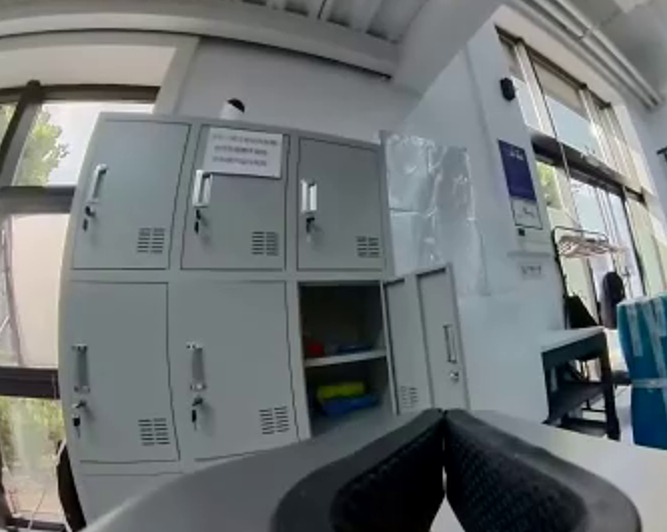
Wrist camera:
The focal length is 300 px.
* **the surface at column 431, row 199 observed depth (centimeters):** 105
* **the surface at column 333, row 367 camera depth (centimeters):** 110
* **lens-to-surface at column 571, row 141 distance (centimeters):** 277
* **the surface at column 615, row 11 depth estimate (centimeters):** 239
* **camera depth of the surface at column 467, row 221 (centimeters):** 107
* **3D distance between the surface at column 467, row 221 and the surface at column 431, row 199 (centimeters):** 18
